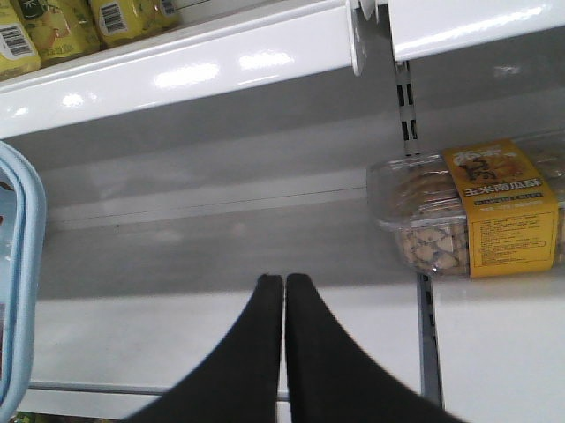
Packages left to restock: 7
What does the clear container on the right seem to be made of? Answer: It seems to be made of clear plastic.
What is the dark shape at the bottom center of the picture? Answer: Probably the robot's gripper
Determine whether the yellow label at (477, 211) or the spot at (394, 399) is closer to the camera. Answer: The spot at (394, 399).
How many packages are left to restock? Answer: 7 packages
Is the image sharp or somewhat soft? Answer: Somewhat soft
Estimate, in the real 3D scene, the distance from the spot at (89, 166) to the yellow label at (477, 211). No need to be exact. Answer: 663 millimetres.
